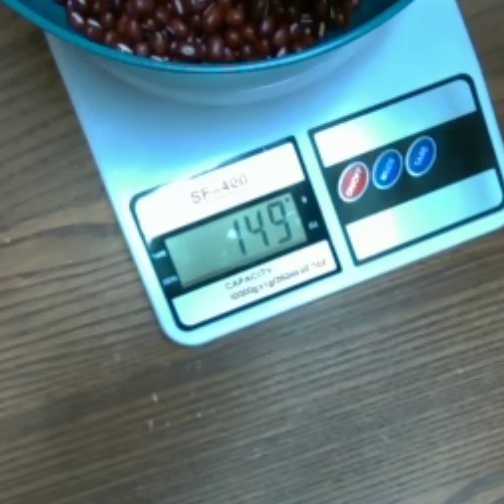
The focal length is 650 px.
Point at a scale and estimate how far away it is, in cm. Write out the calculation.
Location: (293, 194)
Endpoints: (109, 198), (475, 55)
Span in the image = √((475 - 109)² + (198 - 55)²) = 393 px
Actual span ≈ 15.2 cm
Depth = focal length · actual span / span in the image = 650 · 15.2 / 393 = 25.1 cm
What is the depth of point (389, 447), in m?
0.275
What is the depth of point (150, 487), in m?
0.269
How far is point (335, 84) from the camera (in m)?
0.246
